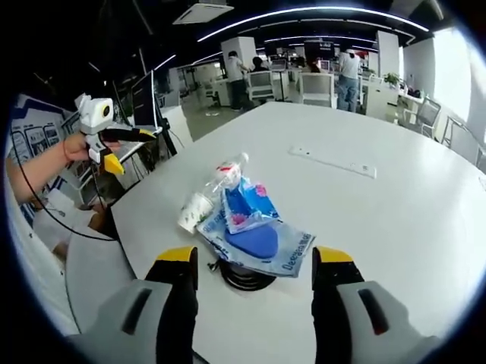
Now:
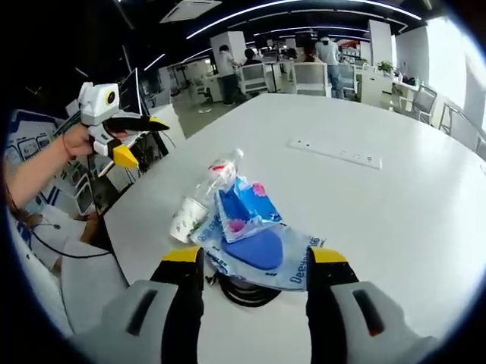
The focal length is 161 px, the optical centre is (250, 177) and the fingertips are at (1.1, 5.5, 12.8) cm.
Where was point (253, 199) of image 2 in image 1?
[255, 198]
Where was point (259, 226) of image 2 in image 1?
[259, 221]
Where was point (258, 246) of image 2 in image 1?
[257, 238]
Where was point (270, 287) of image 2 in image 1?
[265, 273]
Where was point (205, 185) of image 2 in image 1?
[212, 183]
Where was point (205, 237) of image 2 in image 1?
[210, 229]
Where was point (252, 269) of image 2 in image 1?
[250, 257]
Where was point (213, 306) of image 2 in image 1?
[212, 292]
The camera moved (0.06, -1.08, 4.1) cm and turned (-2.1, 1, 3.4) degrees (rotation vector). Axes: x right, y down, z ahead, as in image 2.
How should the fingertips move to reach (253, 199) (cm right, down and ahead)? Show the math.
Match in image 1: (255, 198)
Lens distortion: small
Corrected for the turn = (255, 198) rotated by (2.1, -1, -3.4) degrees = (253, 192)
Parallax in y = 192 − 199 = -7 px, too small to triangulate
Depth ≈ 33.3 cm
Right of the camera = (x − centre x) × depth ÷ focal length = (253 − 250) × 33.3 ÷ 161 = 0.6 cm
Down from the camera = (y − centre y) × depth ÷ focal length = (199 − 177) × 33.3 ÷ 161 = 4.6 cm
Offset = (right, down, depth) − fingertips = (0.6, 4.6, 33.3) − (1.1, 5.5, 12.8) = (-0.5, -0.9, 20.5) cm
Would closing now pinch that exact spot? no
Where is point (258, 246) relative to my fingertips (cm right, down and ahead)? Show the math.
Match in image 1: (257, 238)
Lens distortion: too large to triangulate
Depth ≈ 23.7 cm
Right of the camera ≈ 1.3 cm
Down from the camera ≈ 11.0 cm
Offset = (right, down, depth) − fingertips = (1.3, 11.0, 23.7) − (1.1, 5.5, 12.8) = (0.2, 5.5, 10.9) cm
Would closing now pinch that exact spot? no
